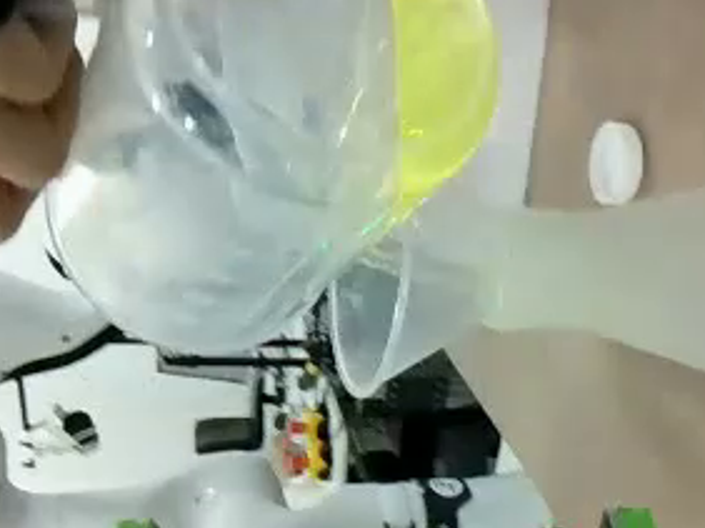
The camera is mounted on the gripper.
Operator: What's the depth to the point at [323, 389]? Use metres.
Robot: 2.300 m
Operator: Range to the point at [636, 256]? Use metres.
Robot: 0.326 m
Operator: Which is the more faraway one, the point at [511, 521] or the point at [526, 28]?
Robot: the point at [511, 521]
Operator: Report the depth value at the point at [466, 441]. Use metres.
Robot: 2.433 m
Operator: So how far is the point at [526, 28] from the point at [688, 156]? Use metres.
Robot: 0.239 m
